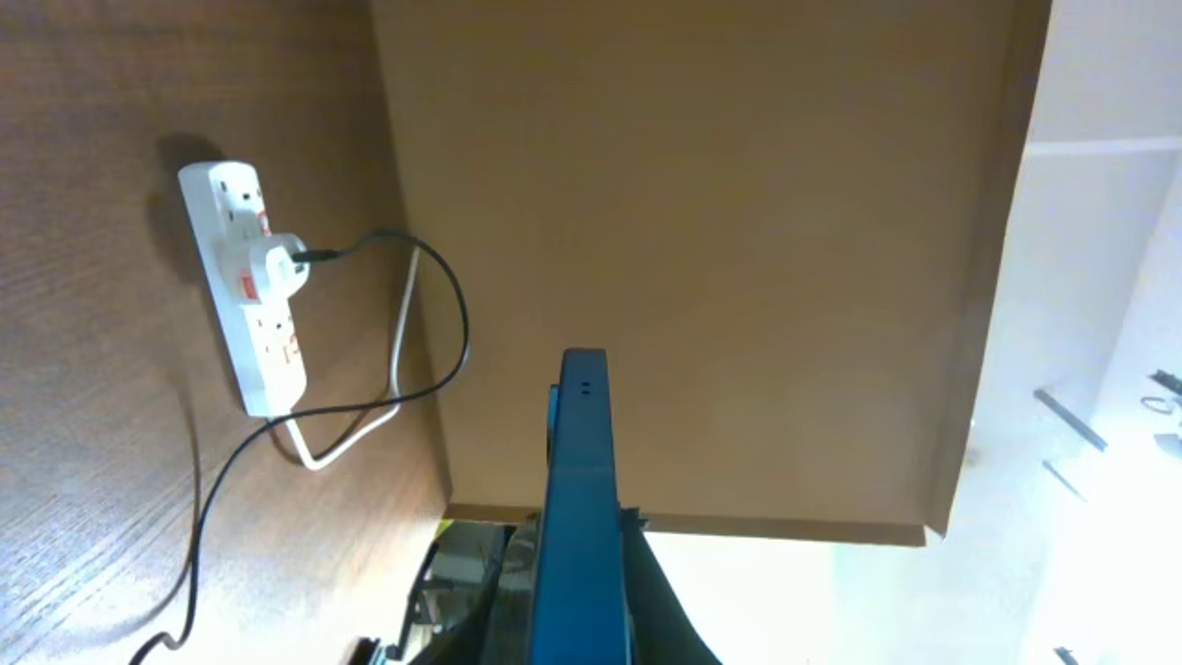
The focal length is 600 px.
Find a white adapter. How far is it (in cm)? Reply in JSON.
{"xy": [255, 276], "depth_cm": 43.5}
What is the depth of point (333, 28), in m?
0.660
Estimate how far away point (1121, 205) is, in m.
2.062
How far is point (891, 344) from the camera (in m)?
0.816
